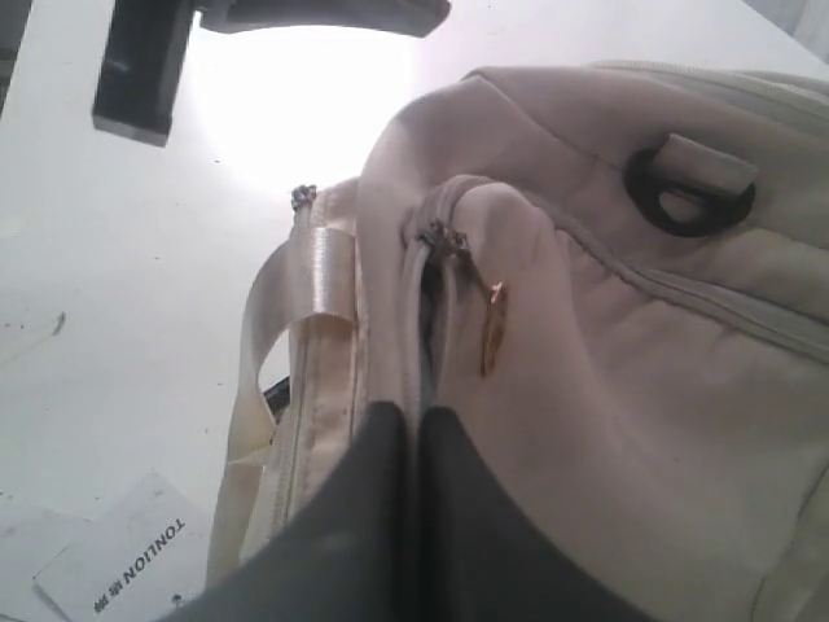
how far forward must the claw go to be level with the white printed card at (118,561)
Use cm. Digits only.
Answer: 13.0
In the gripper's camera frame: up or down to point at the white printed card at (118,561)?
Answer: down
Determine the left-right offset of the white printed card at (118,561) from the fingertips. Use cm.
Answer: 13.2 to the left
